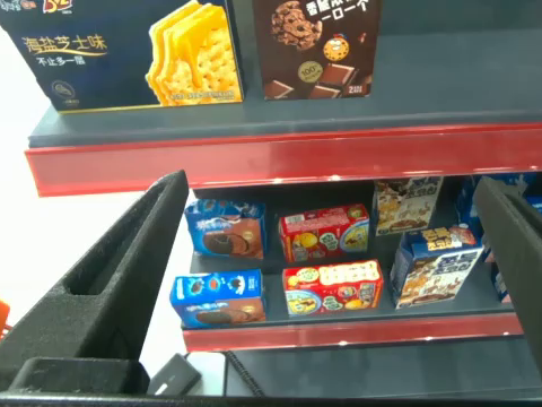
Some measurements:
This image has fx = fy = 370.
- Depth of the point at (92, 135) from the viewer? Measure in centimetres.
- 24.9cm
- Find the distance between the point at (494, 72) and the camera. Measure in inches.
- 11.0in
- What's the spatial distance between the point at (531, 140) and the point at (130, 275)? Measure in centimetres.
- 27.7cm
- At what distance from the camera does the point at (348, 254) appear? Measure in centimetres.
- 55.8cm
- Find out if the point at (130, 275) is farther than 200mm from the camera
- No
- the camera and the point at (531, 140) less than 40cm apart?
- Yes
